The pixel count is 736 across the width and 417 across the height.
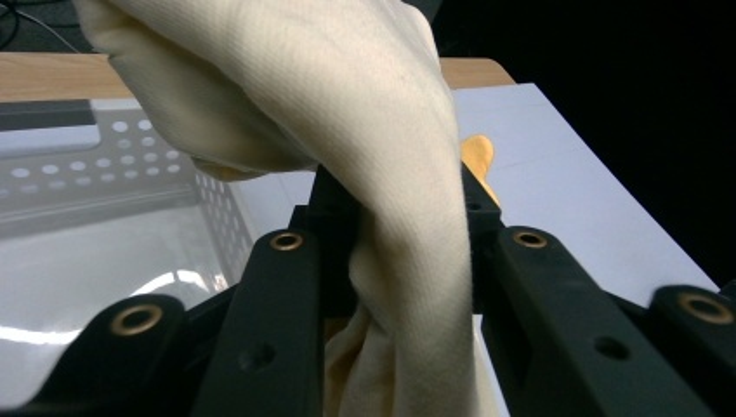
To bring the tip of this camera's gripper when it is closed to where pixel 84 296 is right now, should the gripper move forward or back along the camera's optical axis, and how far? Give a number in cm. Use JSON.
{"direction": "forward", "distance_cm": 13.8}

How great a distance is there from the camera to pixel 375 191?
7.2 cm

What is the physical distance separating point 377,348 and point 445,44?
1.543 metres

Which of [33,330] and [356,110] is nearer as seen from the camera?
[356,110]

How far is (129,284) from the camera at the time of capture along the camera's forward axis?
0.851 ft

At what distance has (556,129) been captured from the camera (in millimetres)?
613

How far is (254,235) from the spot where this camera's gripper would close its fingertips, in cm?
13.9

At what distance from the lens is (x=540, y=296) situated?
6.3cm

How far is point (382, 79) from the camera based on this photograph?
7.7 cm

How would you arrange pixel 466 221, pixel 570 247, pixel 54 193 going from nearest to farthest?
1. pixel 466 221
2. pixel 54 193
3. pixel 570 247

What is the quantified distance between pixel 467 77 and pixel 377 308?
0.622 metres

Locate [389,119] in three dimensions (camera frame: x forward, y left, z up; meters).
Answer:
(0.075, -0.004, 0.018)

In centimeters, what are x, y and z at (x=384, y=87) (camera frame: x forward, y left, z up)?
(7.6, -0.3, 2.5)

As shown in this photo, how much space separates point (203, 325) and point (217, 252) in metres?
0.241

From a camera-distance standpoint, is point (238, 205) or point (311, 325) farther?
point (238, 205)

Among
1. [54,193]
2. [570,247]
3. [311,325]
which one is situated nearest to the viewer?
[311,325]

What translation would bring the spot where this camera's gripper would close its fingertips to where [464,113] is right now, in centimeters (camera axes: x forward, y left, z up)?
(43.3, -13.3, 13.2)

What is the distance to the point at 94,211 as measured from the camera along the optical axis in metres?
0.276

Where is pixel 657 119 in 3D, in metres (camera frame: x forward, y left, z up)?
(0.830, -0.640, 0.200)

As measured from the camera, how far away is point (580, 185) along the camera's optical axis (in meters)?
0.548

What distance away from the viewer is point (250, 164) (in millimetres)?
103

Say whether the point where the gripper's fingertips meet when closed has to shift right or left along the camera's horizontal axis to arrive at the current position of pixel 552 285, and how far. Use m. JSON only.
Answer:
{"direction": "right", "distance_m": 0.027}

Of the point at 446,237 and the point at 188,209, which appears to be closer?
the point at 446,237

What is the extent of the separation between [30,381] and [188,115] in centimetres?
22.6

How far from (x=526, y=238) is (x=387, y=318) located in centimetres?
3.5

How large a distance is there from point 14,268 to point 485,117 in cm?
53.8

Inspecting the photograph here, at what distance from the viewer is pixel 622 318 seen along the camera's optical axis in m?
0.058
